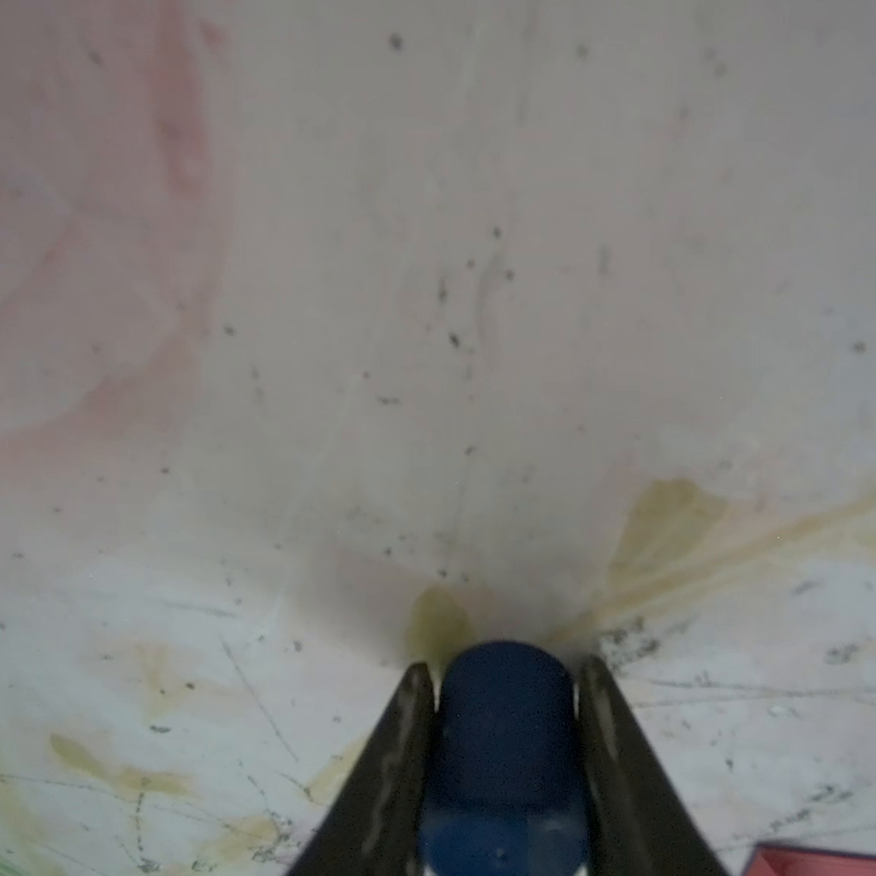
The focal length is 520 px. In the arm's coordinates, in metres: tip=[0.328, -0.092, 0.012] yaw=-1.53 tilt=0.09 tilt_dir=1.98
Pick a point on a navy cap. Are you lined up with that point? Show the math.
Navy cap: pixel (505, 735)
Spot straight below the gripper: (506, 693)
Offset right in the picture ≈ 0.000 m
Offset up in the picture ≈ 0.010 m, after correcting for the viewing angle (in raw pixels, the point is below the landing spot)
Picture right, in the arm's axes = (cos(yaw), sin(yaw)) = (cos(-1.53), sin(-1.53)) = (0.041, -0.999)
Picture up, in the arm's axes = (-sin(yaw), cos(yaw)) = (0.999, 0.041)
Move = offset right * picture right + offset up * picture up = 0.000 * (0.041, -0.999) + 0.010 * (0.999, 0.041) = (0.010, 0.000) m
Goal = tip + move = (0.328, -0.092) + (0.010, 0.000) = (0.338, -0.092) m
Distance to move = sqrt(0.010^2 + 0.000^2) = 0.010 m
Lined up (within 0.02 m)? 0.010 < 0.02, so yes
